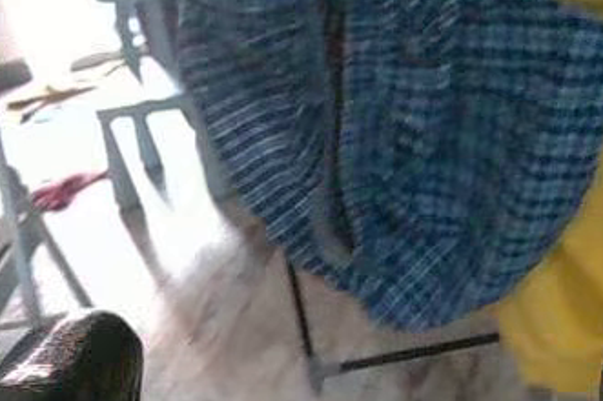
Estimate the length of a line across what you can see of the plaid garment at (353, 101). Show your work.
Physical size ≈ 37.5 cm
Opposite edges: (184, 16), (572, 213)
Size in the image = sqrt((572 - 184)^2 + (213 - 16)^2) = 435 px
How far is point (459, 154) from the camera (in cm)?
59.7
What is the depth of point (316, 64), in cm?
58.7
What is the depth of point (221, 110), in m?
0.68
